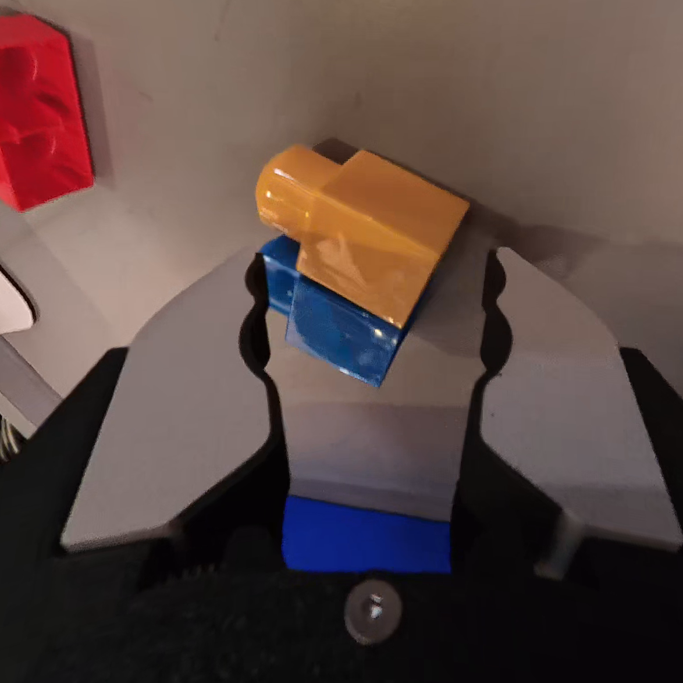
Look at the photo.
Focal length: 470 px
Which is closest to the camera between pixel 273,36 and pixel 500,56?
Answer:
pixel 500,56
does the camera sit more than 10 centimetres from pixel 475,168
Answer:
yep
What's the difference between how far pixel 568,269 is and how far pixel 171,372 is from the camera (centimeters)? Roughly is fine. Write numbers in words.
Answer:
five centimetres
